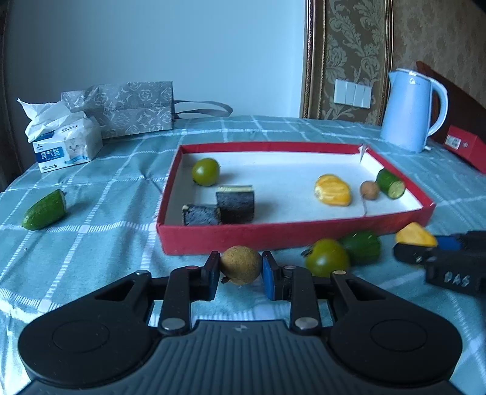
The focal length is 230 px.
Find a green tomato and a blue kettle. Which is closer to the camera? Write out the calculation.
Green tomato: pixel (205, 170), depth ≈ 26.8 cm
Blue kettle: pixel (405, 126), depth ≈ 49.1 cm
Compare the depths: 26.8 < 49.1
Answer: green tomato
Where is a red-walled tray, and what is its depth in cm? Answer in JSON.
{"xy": [282, 172], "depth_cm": 32.0}
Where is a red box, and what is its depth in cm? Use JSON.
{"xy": [179, 239], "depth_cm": 17.5}
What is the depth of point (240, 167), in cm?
32.6
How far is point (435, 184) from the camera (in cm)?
33.1
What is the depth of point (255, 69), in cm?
68.7
